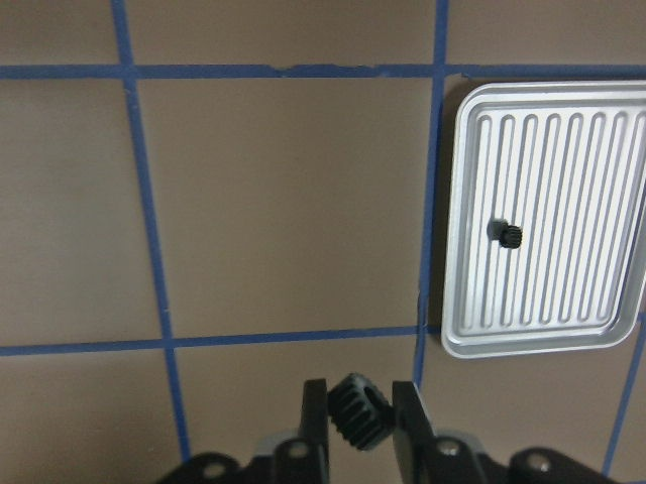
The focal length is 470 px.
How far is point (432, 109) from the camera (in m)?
0.384
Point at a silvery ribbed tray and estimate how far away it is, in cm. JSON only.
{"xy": [565, 334], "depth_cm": 47.7}
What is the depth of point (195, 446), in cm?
48.7
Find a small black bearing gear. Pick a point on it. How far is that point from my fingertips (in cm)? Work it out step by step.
Where the fingertips would meet: pixel (359, 410), depth ~ 16.0 cm
Small black bearing gear: pixel (358, 411), depth ~ 14.6 cm
Forward = object depth - fingertip depth = 14.6 - 16.0 = -1.4 cm
Right of the fingertips ~ -0.1 cm
Down from the fingertips ~ -0.5 cm
Distance = sqrt(forward**2 + right**2 + down**2) = sqrt((-1.4)**2 + (-0.1)**2 + (-0.5)**2) = 1.5 cm
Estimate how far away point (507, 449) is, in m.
0.528
